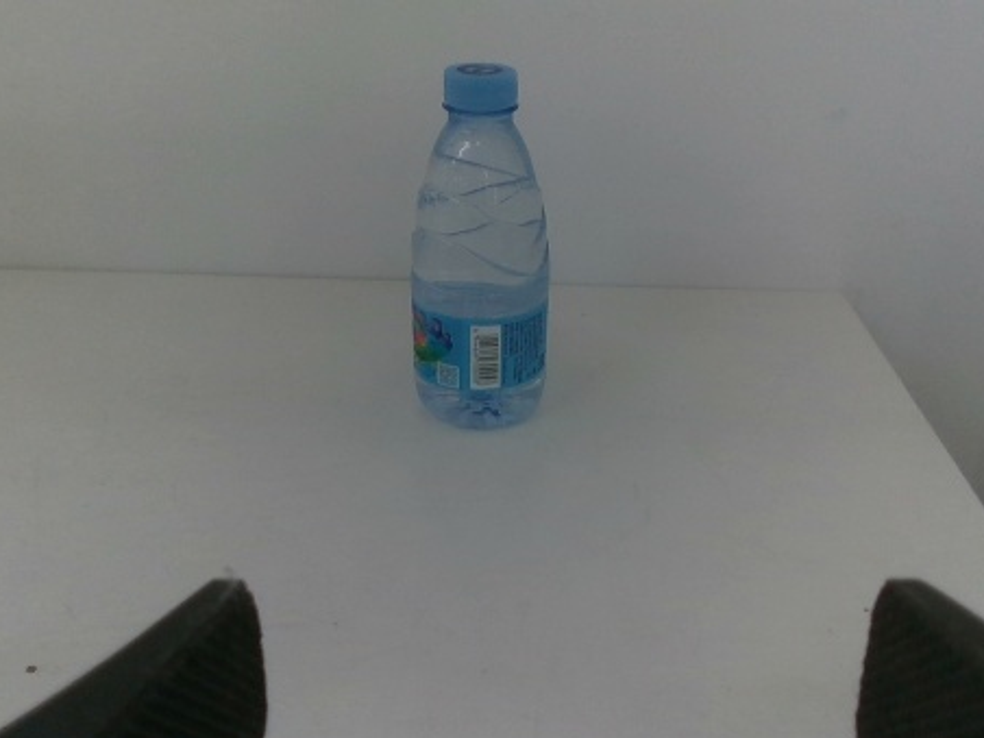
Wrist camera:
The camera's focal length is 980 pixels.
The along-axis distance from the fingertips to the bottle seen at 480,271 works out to 33 centimeters.
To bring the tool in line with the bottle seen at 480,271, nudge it left.
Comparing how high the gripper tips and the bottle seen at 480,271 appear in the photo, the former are lower.
